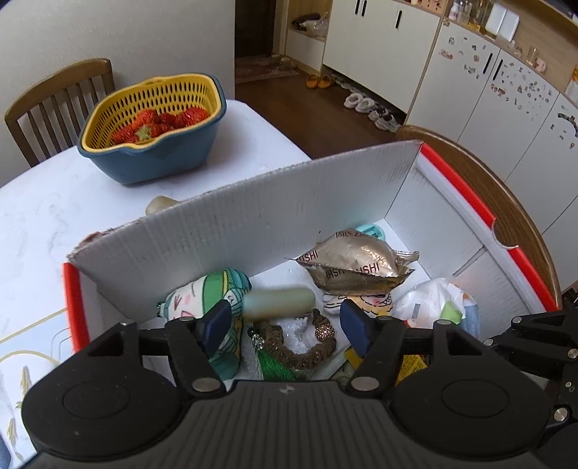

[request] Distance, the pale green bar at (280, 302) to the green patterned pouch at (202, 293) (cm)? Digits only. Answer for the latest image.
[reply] 5
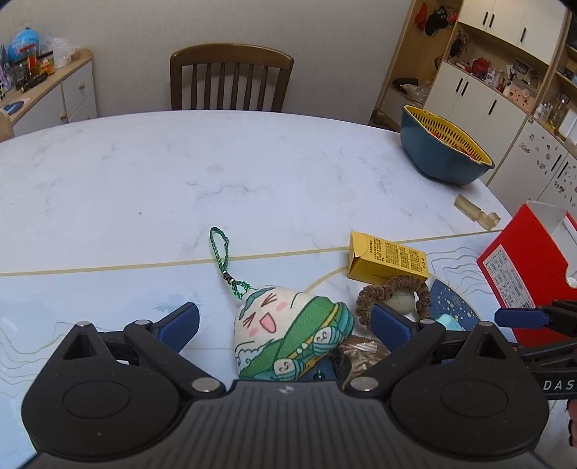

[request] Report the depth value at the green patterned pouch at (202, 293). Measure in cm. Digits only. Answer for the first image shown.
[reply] 18
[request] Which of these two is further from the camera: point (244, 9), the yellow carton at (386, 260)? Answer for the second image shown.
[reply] point (244, 9)
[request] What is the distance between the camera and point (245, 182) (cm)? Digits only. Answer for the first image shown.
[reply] 15
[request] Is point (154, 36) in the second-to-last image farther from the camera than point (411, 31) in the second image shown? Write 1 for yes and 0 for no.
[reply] 0
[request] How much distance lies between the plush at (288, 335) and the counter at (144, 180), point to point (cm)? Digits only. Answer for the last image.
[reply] 24
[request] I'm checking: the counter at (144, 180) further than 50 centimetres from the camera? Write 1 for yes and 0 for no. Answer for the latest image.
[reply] 0
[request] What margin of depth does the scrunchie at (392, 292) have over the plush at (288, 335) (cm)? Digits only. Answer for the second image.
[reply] 6
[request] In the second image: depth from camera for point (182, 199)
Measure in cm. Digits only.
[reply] 26
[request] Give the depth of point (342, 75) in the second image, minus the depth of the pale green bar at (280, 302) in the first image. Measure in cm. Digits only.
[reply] 86
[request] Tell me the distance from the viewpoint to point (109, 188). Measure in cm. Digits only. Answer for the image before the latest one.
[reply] 28
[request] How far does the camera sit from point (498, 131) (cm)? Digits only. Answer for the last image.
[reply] 146
